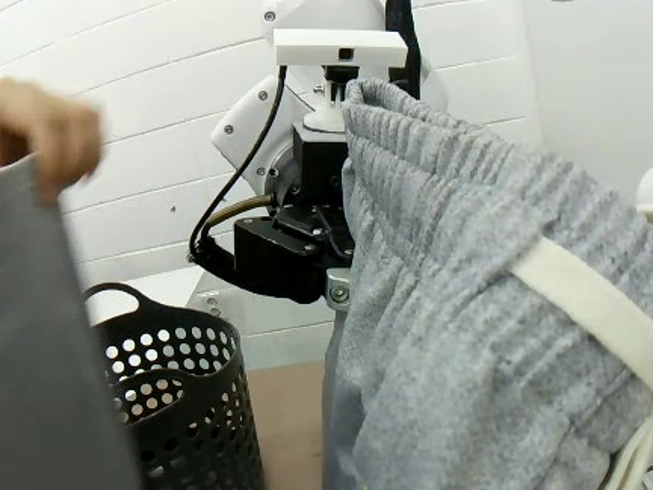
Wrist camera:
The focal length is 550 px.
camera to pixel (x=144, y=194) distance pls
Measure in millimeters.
1639 mm or so.
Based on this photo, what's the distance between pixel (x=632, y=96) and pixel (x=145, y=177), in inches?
I get 61.3 in.
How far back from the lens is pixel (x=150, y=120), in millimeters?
It's about 1583 mm away.
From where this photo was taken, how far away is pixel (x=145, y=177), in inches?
It's roughly 64.0 in from the lens.
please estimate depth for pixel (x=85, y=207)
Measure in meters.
Roughly 1.653 m from the viewpoint.
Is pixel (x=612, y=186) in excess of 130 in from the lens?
no
